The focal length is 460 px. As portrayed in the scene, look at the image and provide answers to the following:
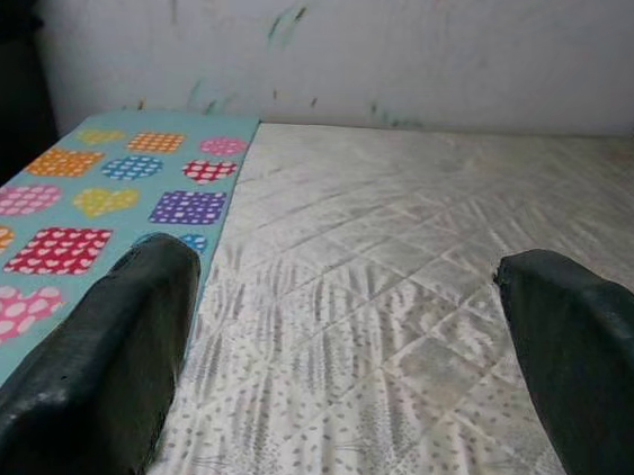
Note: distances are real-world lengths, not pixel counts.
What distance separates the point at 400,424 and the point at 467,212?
0.576m

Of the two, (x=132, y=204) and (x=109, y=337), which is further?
(x=132, y=204)

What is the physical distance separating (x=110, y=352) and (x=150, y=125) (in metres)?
1.340

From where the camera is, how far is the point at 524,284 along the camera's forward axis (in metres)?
0.093

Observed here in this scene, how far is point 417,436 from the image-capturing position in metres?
0.499

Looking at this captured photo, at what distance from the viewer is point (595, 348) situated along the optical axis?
0.071 meters

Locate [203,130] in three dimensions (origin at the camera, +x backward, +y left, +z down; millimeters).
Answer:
(-1293, 321, -301)

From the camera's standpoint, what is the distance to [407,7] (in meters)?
1.302

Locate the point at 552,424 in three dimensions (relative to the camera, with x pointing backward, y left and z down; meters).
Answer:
(-0.084, -0.043, 0.035)

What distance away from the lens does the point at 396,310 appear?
68.1 centimetres

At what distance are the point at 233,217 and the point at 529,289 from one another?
835mm

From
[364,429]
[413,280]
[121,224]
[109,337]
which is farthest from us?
[121,224]

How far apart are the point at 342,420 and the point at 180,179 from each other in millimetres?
691

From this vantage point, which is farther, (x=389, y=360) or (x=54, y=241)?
(x=54, y=241)

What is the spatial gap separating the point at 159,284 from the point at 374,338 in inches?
22.59

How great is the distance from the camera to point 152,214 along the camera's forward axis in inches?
34.91

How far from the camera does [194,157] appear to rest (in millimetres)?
1131

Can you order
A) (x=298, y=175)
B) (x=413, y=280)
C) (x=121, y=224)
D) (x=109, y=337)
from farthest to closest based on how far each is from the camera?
(x=298, y=175) → (x=121, y=224) → (x=413, y=280) → (x=109, y=337)

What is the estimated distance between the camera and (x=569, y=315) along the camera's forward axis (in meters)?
0.078

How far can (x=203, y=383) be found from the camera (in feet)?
1.793

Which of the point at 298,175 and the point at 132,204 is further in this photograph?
the point at 298,175

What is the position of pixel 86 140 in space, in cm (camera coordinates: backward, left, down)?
(-116.1, 58.6, -24.6)

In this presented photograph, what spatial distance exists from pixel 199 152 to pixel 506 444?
36.82 inches
